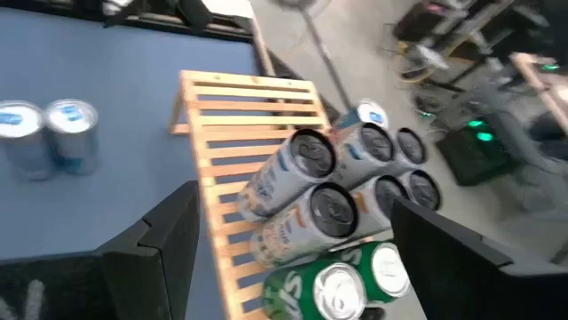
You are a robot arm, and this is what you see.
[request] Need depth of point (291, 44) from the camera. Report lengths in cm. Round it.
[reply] The camera is 226 centimeters from point (291, 44).
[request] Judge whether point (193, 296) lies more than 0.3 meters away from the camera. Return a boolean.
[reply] True
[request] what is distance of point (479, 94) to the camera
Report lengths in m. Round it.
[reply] It's 2.53 meters away.
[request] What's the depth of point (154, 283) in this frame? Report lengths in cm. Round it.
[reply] Roughly 6 centimeters.
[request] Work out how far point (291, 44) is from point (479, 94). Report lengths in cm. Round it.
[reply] I'd say 173 centimeters.
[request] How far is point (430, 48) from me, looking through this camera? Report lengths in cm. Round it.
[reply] Looks like 320 centimeters.
